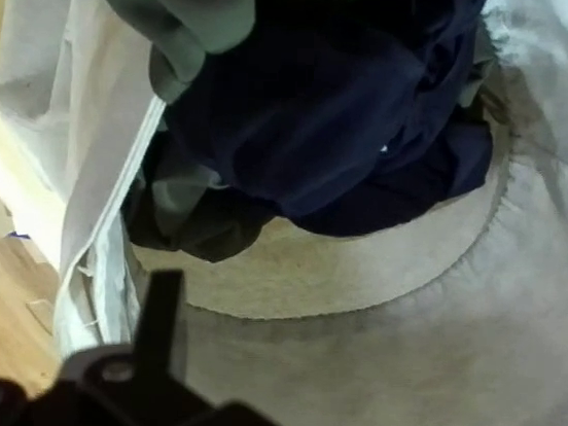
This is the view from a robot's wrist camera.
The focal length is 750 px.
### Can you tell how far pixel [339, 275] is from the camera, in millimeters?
601 mm.

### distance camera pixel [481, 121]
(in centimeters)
54.3 cm.

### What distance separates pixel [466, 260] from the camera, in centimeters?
58.5 cm.

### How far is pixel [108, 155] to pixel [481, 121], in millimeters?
333 mm.

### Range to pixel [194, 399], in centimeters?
10.7 cm.

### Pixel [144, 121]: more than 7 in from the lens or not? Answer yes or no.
Yes.

